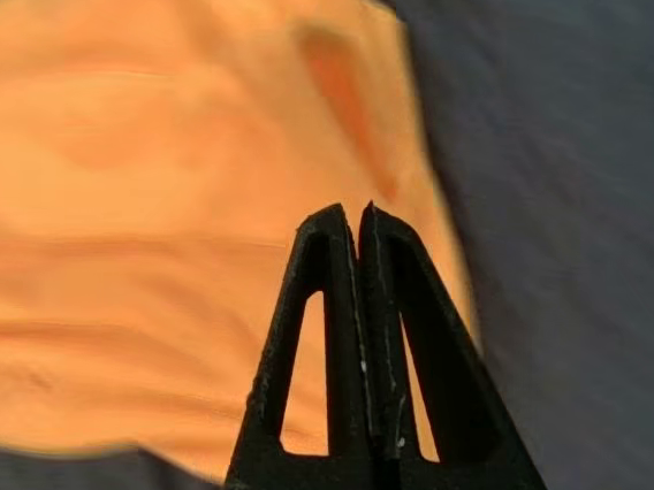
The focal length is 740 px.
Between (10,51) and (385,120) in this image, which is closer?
(385,120)

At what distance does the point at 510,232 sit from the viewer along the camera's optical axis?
0.21 metres

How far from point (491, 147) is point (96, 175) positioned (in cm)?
11.3

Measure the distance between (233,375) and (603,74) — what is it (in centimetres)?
13.1

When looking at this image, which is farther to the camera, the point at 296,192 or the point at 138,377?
the point at 138,377

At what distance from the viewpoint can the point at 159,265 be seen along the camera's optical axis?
0.686 feet

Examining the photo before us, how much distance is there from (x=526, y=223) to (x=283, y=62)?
89mm

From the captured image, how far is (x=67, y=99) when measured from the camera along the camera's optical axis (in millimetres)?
230

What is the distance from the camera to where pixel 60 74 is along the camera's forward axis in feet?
0.78

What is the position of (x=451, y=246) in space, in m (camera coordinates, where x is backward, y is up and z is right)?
(-0.211, 0.000, 0.035)

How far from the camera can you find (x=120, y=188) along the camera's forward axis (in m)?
0.20

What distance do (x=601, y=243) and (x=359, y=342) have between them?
0.412ft

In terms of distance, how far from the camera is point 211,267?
0.20m

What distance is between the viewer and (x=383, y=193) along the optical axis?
17.7 cm

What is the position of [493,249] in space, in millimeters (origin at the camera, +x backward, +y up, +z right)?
(-217, -1, 47)

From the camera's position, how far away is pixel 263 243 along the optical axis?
0.19 metres

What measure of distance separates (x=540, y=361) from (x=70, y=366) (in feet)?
0.51

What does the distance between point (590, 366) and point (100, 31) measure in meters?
0.18

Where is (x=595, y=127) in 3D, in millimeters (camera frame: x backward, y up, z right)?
(-205, 32, 72)

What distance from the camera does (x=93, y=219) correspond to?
0.21m
